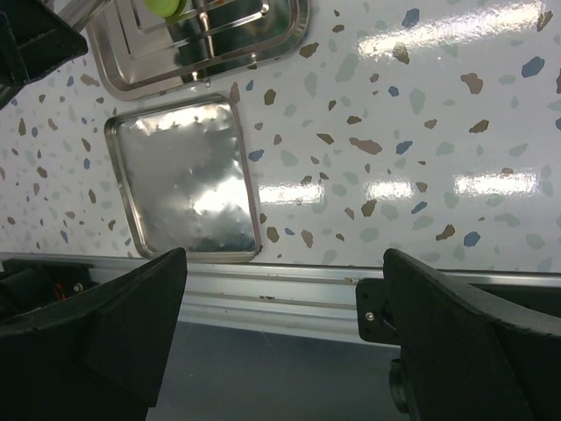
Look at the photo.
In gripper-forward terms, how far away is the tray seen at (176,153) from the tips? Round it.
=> 9 in.
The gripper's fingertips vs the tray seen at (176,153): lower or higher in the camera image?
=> Lower.
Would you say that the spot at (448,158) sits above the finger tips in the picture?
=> Yes.
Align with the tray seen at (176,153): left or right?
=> Left.
